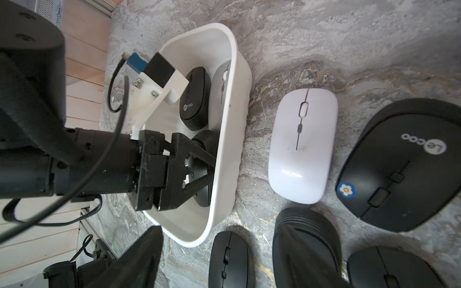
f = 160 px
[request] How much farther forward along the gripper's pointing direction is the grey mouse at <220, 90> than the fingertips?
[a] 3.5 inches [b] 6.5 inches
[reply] b
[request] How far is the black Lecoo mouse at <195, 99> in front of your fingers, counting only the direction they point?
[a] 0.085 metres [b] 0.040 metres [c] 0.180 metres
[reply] c
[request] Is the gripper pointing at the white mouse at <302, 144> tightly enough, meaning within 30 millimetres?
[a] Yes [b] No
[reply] b
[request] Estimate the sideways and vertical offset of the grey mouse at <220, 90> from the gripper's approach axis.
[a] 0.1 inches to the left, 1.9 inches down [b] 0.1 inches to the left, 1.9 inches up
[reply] b
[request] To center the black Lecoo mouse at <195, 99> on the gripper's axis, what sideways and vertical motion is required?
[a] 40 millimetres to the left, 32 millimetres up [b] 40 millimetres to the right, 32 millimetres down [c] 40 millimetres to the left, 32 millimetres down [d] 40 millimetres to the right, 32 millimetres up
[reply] a
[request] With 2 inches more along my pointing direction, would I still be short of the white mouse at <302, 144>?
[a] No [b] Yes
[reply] b
